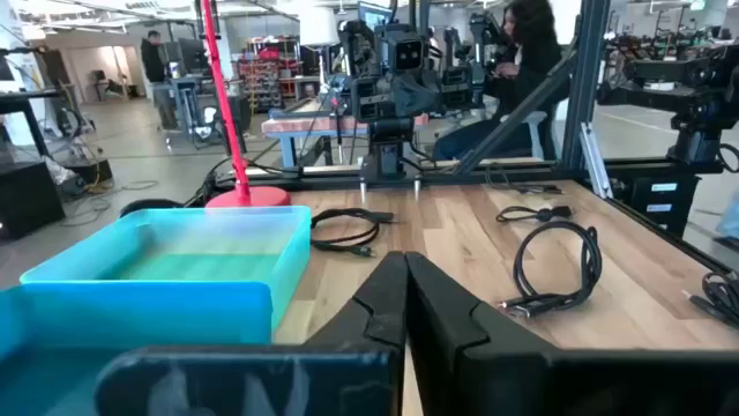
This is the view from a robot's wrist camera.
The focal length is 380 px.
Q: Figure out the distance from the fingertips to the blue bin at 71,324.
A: 0.392 meters
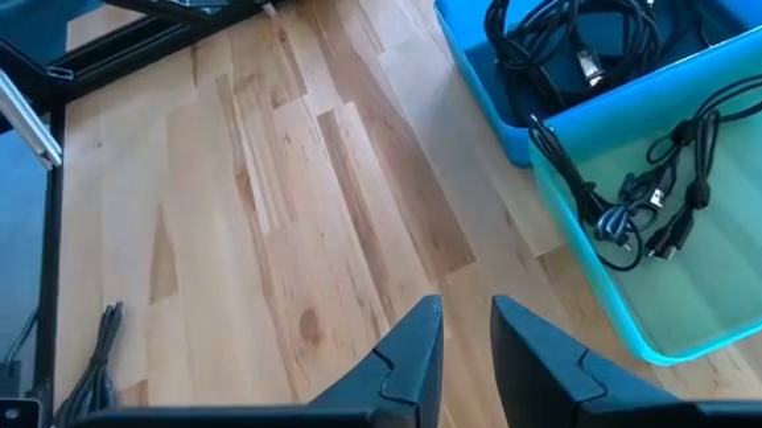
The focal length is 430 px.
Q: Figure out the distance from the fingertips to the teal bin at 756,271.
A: 0.307 meters
